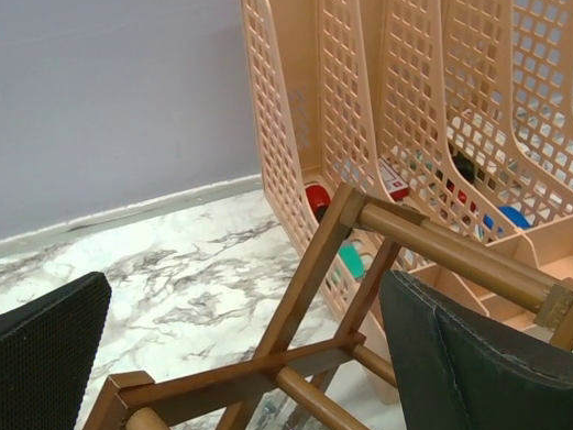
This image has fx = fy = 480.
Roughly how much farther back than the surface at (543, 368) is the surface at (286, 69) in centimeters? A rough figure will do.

45 centimetres behind.

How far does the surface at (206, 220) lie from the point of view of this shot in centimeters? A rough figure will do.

Close to 60 centimetres.

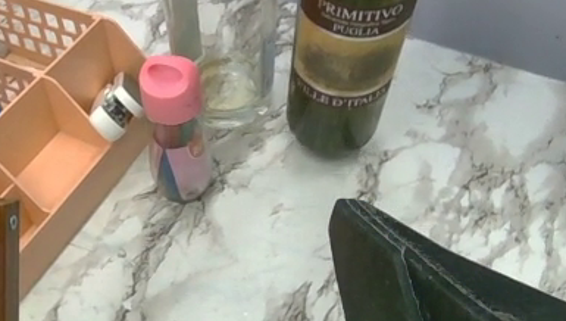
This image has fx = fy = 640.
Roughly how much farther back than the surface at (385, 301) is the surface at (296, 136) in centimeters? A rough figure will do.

40 centimetres behind.

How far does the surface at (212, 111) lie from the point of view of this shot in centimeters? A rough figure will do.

Close to 54 centimetres.

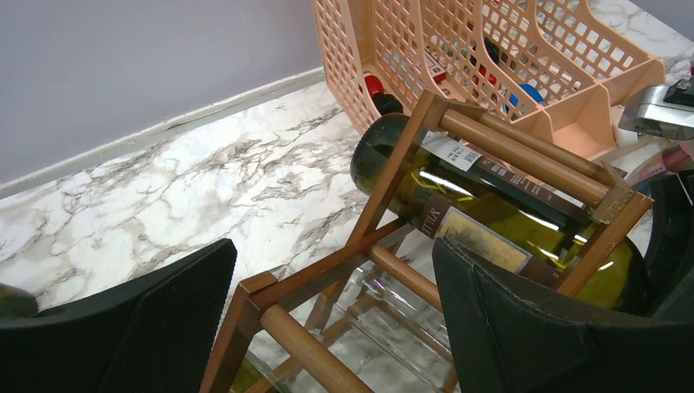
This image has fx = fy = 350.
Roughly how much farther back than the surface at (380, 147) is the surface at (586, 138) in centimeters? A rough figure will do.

18 centimetres behind.

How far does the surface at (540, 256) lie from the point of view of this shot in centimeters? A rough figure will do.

Close to 22 centimetres.

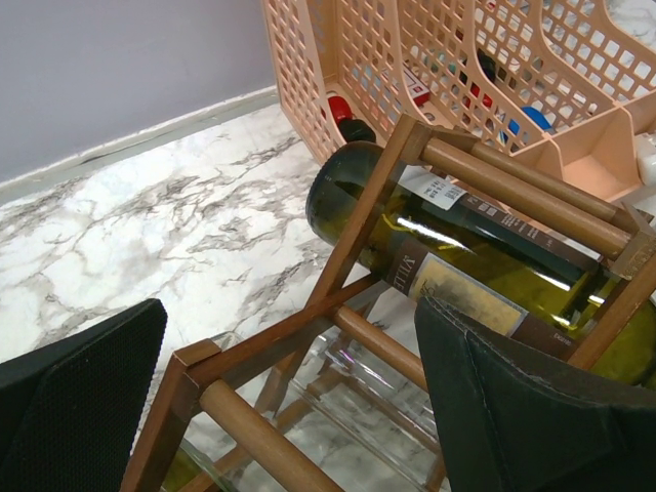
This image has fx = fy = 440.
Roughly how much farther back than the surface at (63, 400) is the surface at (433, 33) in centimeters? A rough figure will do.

41 centimetres behind.

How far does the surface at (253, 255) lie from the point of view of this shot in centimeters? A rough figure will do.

Close to 46 centimetres.

